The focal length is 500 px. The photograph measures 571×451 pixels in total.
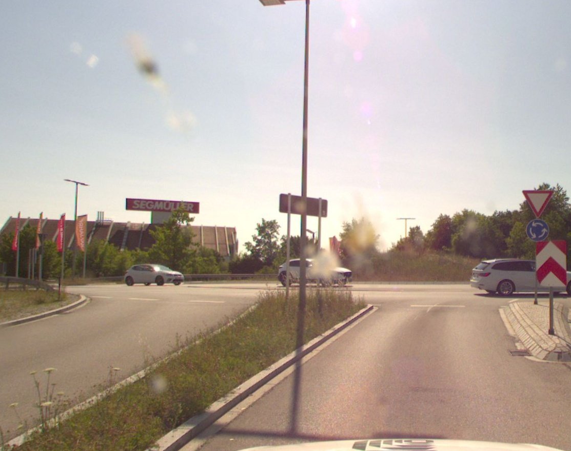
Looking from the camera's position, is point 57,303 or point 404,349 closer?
point 404,349

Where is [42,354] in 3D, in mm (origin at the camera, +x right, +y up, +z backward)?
(-3659, -2008, -8612)

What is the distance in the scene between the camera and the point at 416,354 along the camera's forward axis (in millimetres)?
7167

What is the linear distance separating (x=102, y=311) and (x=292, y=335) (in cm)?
829

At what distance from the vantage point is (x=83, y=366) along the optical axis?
24.6ft

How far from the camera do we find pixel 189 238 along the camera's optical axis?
207 feet

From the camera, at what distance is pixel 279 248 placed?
250ft

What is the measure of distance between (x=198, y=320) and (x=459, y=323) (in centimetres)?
602

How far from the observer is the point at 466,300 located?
1565 centimetres

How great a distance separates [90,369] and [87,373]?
0.55ft

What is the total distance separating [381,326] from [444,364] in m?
3.70

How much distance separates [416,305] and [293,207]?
4.56 m

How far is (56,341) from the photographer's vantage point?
986cm

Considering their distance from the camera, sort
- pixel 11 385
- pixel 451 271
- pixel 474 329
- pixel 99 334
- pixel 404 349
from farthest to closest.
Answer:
pixel 451 271
pixel 99 334
pixel 474 329
pixel 404 349
pixel 11 385

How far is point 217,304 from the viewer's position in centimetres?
1607

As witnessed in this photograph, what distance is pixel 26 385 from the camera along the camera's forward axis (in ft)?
21.5

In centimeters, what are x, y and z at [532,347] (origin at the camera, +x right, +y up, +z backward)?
(388, -188, -714)

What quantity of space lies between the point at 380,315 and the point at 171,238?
53.3 metres

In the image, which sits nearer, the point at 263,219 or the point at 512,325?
the point at 512,325

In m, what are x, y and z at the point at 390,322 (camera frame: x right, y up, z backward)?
(2.37, -2.13, -10.72)

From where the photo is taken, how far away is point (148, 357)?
7935mm

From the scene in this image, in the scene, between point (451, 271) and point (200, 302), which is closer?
point (200, 302)

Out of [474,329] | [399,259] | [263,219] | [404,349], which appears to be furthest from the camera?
[263,219]
